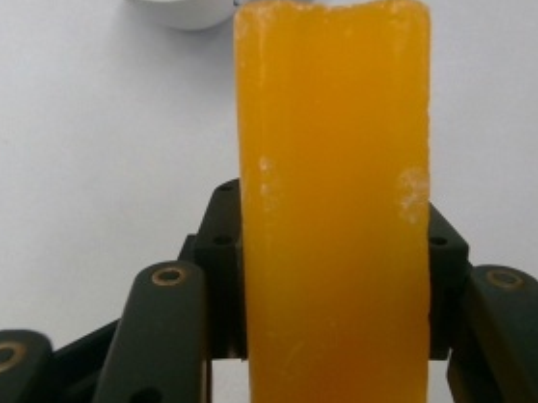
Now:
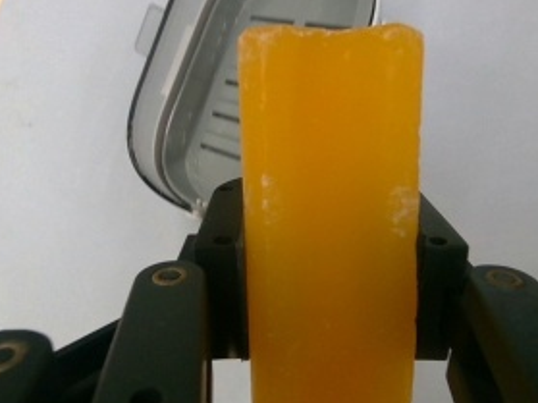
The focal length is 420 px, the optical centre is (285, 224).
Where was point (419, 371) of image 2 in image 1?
hidden
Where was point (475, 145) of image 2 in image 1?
hidden
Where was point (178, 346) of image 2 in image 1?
on the gripper
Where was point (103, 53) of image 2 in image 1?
out of view
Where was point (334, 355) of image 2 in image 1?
moved
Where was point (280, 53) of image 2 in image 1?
moved
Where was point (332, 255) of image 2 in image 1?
moved
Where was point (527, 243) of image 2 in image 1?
hidden
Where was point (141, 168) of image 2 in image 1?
out of view
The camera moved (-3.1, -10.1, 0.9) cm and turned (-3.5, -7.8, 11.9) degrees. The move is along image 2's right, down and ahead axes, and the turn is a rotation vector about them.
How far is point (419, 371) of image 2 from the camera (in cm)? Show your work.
Same point in image 1: hidden, so can't triangulate
Estimated depth ≈ 20.4 cm
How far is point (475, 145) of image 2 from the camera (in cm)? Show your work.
Same point in image 1: hidden, so can't triangulate
Estimated depth ≈ 20.3 cm
